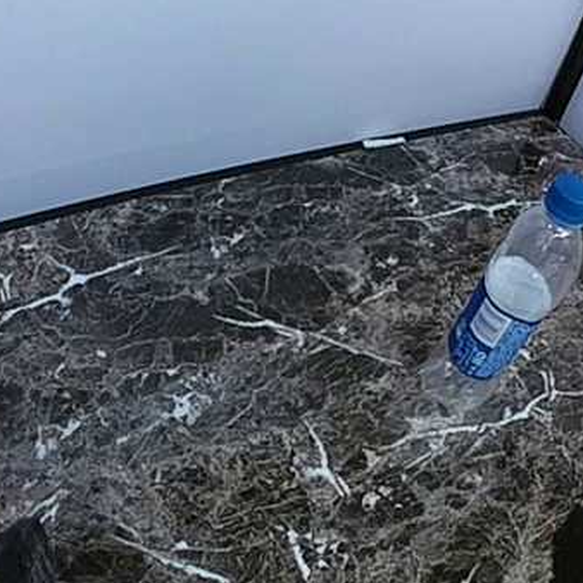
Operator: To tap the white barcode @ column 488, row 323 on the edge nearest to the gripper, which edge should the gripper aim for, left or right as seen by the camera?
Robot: Left
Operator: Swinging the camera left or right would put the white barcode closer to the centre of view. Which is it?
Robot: Right
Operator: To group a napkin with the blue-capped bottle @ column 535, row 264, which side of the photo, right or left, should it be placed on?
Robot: Right
